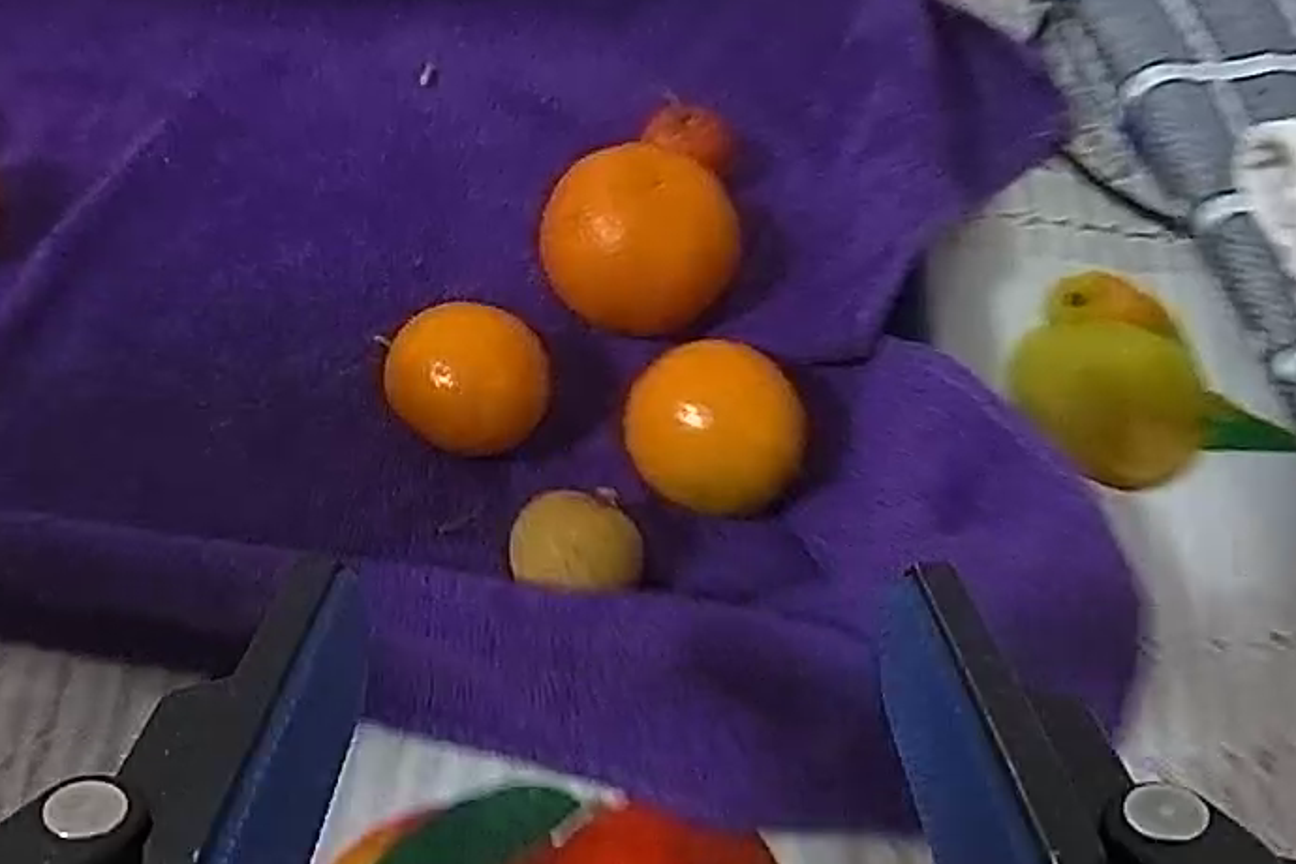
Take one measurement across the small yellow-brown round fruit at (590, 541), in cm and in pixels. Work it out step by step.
Actual size: about 2.4 cm
Edges: (509, 541), (641, 541)
Apparent size = 641 - 509 = 132 px
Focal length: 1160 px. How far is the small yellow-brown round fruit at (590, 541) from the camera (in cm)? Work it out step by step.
Distance = focal length * actual size / apparent size = 1160 * 2.4 / 132 = 21.1 cm
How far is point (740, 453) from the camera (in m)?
0.213
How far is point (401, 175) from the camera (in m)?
0.293
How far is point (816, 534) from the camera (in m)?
0.220
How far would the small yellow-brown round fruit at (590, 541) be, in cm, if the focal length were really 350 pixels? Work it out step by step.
Distance = focal length * actual size / apparent size = 350 * 2.4 / 132 = 6.4 cm
